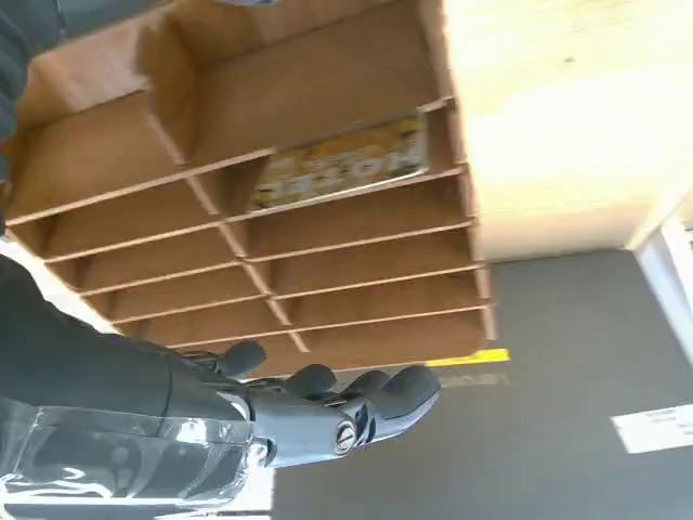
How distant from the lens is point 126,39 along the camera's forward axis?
0.600 ft

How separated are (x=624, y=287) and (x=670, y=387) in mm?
92

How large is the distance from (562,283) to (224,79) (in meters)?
0.360

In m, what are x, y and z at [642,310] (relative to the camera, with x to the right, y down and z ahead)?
(0.249, 0.043, 0.406)

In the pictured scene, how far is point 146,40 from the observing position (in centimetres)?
16.2

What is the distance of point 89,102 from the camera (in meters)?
0.206

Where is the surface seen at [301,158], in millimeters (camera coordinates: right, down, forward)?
(-15, -34, 156)

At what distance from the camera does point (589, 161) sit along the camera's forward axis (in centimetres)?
31.9

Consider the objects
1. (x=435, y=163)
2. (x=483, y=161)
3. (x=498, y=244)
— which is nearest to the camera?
(x=435, y=163)

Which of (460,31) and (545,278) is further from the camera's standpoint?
(545,278)

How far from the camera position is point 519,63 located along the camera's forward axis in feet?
0.770

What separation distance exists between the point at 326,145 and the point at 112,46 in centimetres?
10.5

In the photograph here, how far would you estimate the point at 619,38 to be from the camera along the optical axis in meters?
0.225

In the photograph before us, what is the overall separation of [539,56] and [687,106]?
107mm

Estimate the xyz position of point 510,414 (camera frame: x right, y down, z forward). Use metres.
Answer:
(0.130, 0.123, 0.378)

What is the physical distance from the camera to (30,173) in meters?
0.205

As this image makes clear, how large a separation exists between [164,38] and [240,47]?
0.098 feet

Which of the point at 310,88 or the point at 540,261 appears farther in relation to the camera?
the point at 540,261

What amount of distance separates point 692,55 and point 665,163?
10.4 centimetres

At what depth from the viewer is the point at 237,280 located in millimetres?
230

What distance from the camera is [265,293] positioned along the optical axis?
220 mm

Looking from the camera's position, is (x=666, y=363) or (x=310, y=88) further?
(x=666, y=363)

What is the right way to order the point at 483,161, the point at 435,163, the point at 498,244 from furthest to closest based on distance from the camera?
1. the point at 498,244
2. the point at 483,161
3. the point at 435,163
